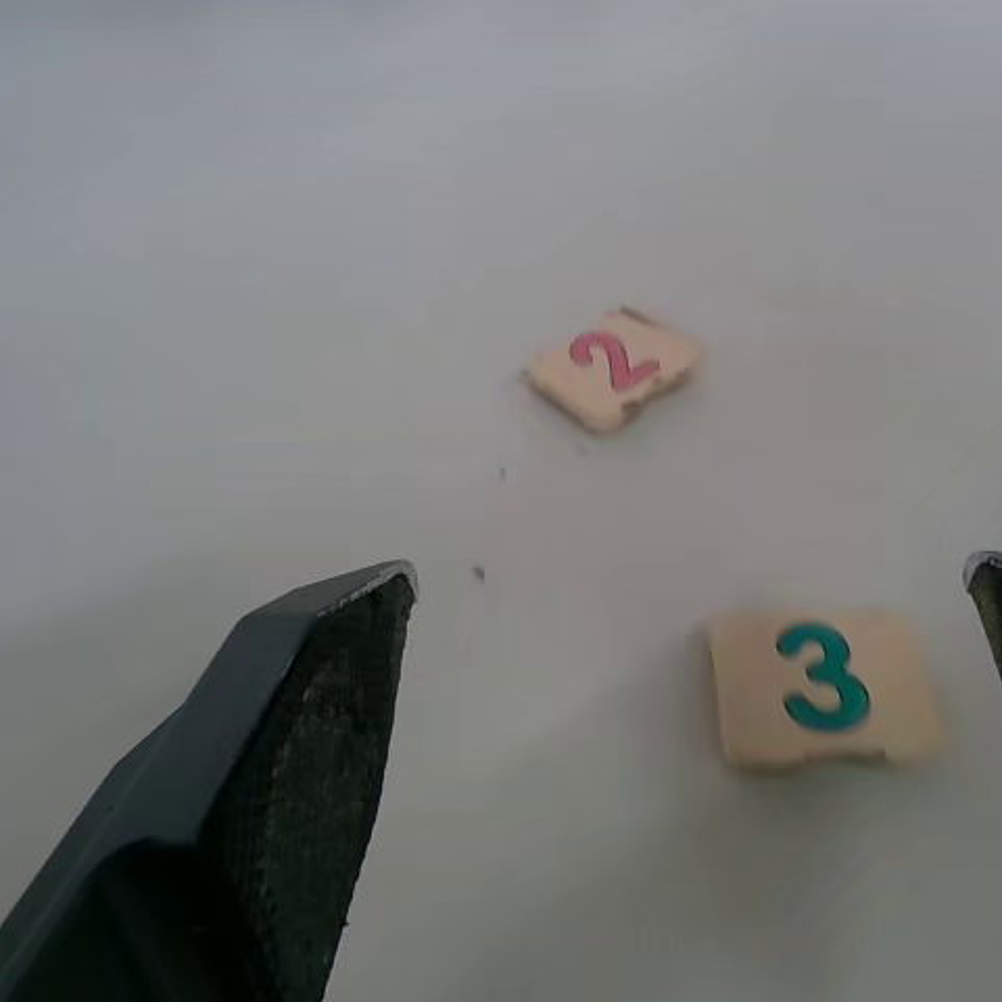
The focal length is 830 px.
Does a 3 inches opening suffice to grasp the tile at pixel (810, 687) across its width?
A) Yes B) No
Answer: A
